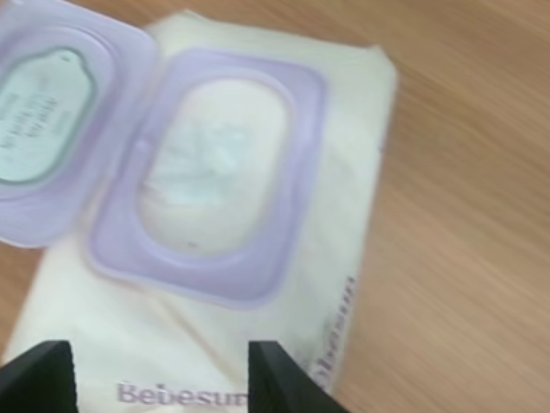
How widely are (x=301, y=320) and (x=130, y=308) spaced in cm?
5.5

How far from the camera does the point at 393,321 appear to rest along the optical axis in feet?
0.861

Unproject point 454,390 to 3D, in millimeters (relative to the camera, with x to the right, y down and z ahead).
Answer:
(81, 84, 253)

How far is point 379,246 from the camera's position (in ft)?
0.917

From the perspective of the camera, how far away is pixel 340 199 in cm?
20.2

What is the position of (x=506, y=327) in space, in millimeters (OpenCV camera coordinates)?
(111, 59, 271)

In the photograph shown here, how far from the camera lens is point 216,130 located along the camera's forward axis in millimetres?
202

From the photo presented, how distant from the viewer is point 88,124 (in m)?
0.198

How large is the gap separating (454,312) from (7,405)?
0.752ft

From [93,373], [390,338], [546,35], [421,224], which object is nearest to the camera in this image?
[93,373]

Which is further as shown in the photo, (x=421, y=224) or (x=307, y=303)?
(x=421, y=224)

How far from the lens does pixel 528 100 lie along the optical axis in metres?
0.343

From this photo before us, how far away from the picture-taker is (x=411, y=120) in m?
0.321

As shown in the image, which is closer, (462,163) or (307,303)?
(307,303)

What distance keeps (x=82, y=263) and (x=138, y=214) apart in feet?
0.079

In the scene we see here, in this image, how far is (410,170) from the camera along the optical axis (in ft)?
1.000

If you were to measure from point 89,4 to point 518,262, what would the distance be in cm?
28.3

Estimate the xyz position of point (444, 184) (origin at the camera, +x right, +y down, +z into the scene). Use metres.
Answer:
(0.091, -0.012, 0.304)

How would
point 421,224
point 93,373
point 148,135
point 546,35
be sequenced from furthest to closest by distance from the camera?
point 546,35 > point 421,224 > point 148,135 > point 93,373

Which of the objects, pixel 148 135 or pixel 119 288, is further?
pixel 148 135

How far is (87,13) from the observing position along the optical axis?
8.74 inches

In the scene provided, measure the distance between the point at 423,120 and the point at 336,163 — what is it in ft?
0.444

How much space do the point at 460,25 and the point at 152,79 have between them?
0.234m
